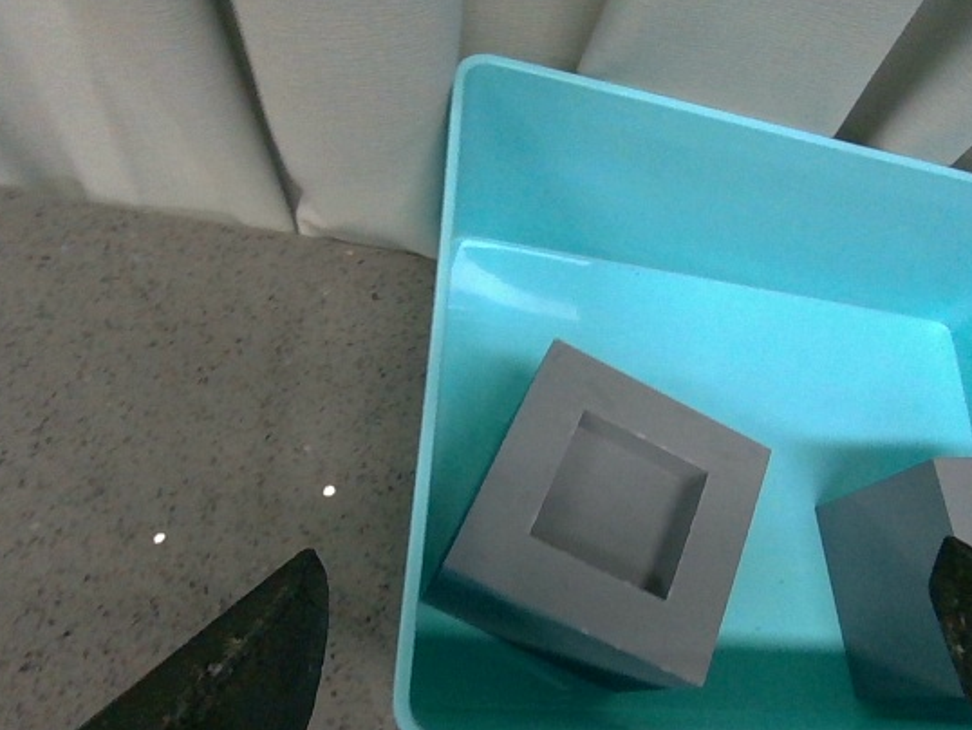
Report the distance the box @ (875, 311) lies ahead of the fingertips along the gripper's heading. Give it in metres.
approx. 0.315 m
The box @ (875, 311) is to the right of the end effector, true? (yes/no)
yes
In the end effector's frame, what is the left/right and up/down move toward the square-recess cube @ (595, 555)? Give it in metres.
right 0.004 m, down 0.084 m
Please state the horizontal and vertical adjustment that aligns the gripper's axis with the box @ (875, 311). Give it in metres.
right 0.177 m, down 0.076 m
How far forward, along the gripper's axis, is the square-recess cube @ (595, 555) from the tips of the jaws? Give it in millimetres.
approx. 106 mm
